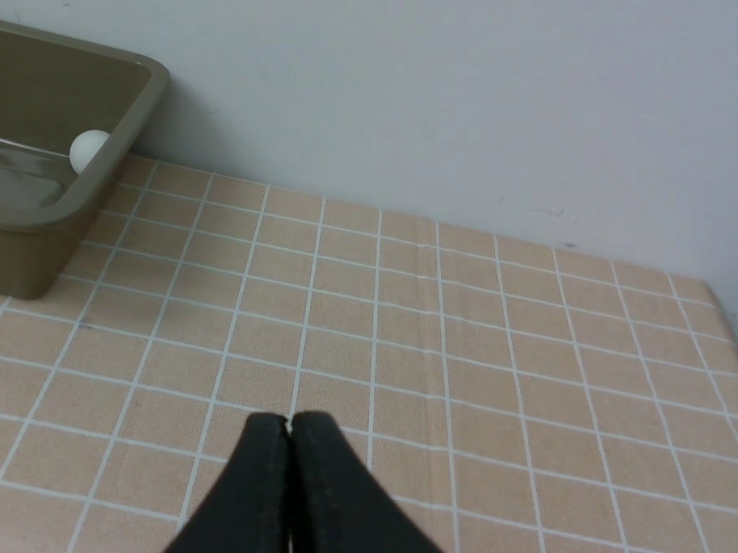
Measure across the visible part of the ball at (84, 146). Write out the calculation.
True span: about 3.3 cm
Edges: (71, 164), (98, 130)
Span in the image = sqrt((98 - 71)^2 + (164 - 130)^2) = 43 px
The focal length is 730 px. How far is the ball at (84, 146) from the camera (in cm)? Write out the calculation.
Distance = focal length * true span / span in the image = 730 * 3.3 / 43 = 56.0 cm
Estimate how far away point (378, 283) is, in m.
0.54
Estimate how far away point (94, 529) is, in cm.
36.2
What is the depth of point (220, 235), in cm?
55.1
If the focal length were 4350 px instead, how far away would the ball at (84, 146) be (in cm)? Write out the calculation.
Distance = focal length * true span / span in the image = 4350 * 3.3 / 43 = 333.8 cm
